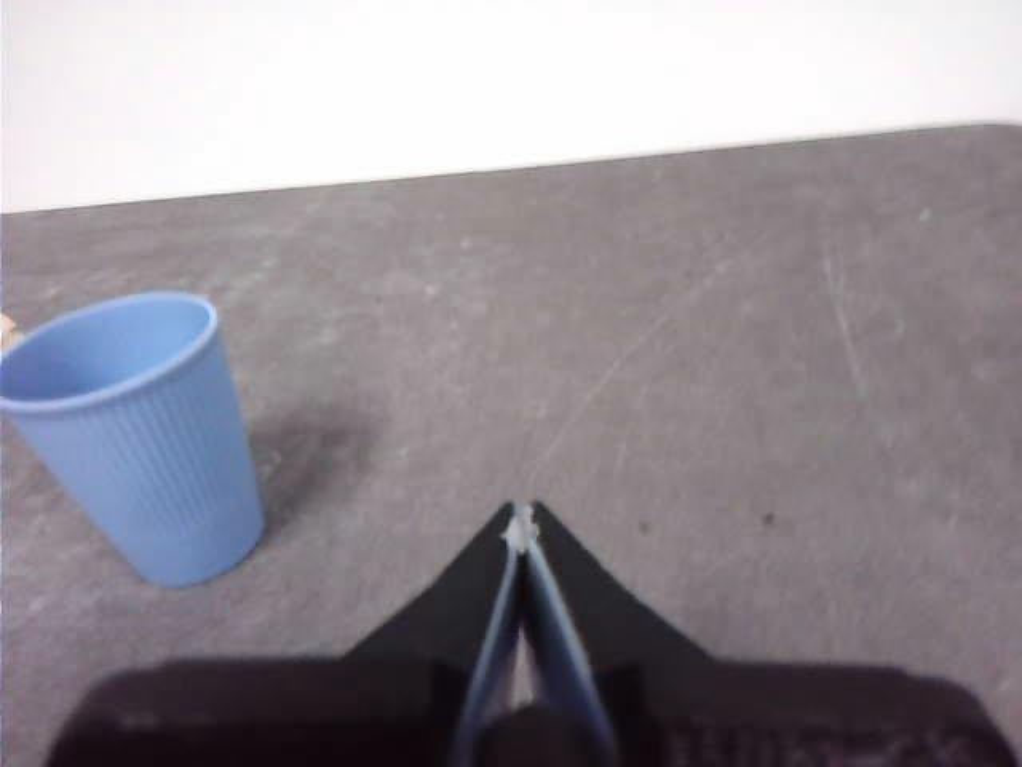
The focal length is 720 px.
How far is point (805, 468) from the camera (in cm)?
32.3
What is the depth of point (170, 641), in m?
0.284
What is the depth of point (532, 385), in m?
0.403
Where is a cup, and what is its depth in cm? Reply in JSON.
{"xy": [141, 437], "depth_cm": 25.8}
